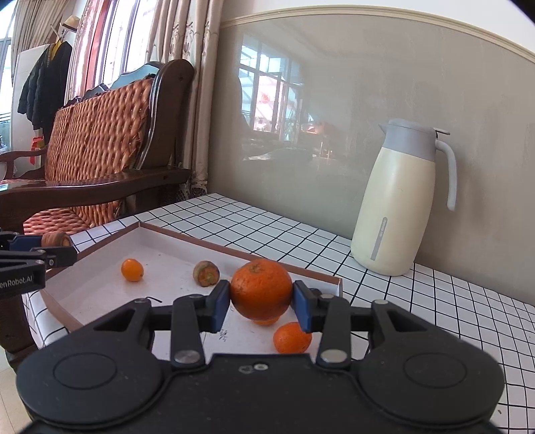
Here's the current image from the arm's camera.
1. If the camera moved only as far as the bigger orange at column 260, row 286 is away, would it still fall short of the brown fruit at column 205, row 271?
yes
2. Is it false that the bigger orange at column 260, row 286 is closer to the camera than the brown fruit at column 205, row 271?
no
